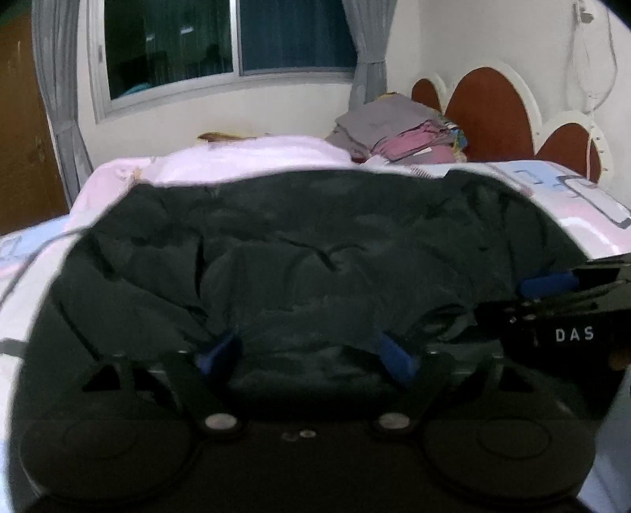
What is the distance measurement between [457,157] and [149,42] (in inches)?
72.75

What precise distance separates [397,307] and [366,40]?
1.903 metres

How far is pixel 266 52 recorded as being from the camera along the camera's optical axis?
1400 mm

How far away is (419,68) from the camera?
62.74 inches

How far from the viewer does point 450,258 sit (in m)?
0.174

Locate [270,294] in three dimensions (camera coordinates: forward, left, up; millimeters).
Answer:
(159, 21, -16)

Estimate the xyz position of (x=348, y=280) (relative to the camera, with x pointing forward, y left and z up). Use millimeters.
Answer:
(160, -22, -8)

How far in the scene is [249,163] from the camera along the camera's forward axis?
0.621m

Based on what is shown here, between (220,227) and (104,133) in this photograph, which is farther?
(104,133)

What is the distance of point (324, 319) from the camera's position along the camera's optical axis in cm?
14.7

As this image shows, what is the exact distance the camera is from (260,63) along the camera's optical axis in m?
1.434

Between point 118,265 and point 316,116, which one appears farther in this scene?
point 316,116

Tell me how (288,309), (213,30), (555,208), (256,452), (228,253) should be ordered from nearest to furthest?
(256,452) < (288,309) < (228,253) < (555,208) < (213,30)

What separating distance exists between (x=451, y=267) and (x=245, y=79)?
5.754 feet

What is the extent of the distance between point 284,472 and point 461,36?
196.5 cm

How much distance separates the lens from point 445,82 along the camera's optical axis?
4.599 ft

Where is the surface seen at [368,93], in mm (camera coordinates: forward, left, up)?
(1617, -384, 1099)

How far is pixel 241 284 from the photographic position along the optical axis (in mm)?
170

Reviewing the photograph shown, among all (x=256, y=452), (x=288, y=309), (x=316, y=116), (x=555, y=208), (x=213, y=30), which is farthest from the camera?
(x=316, y=116)

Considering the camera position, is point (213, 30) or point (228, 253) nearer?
point (228, 253)

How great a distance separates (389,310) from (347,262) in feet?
0.117

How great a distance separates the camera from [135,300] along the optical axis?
15.5 centimetres

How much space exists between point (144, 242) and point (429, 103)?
1903 mm
